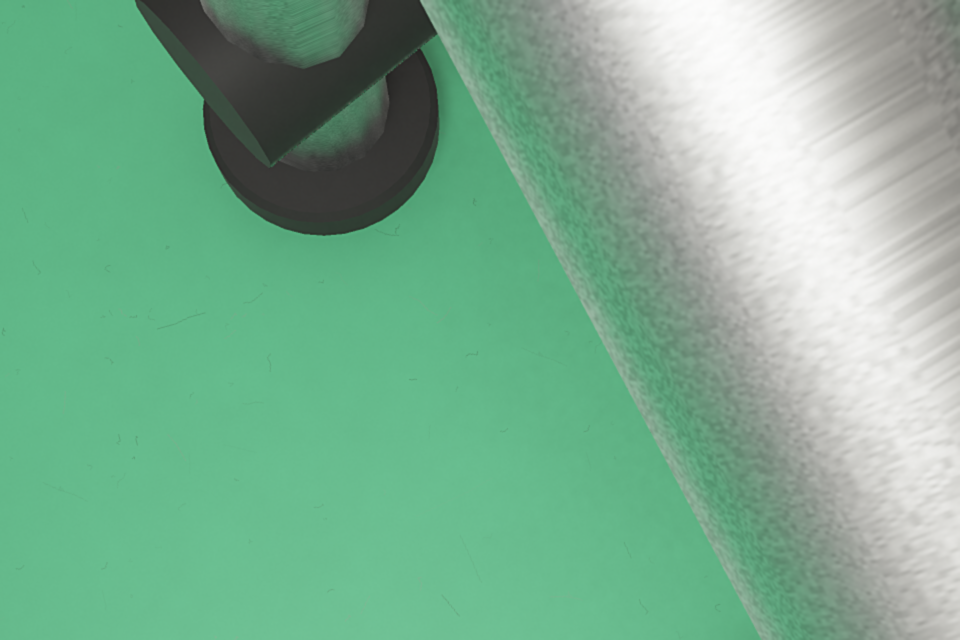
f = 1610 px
The camera sees the spot at (359, 82) at a depth of 26.8 inches.
Seen from the camera, the spot at (255, 35) lies at a depth of 24.2 inches.
The distance between the lens and the spot at (451, 139) is 33.4 inches.
The distance separating the spot at (255, 35) and the spot at (242, 199) is roughly 8.5 inches.
Of the spot at (242, 199) and the spot at (749, 499), the lower depth value goes to the spot at (749, 499).
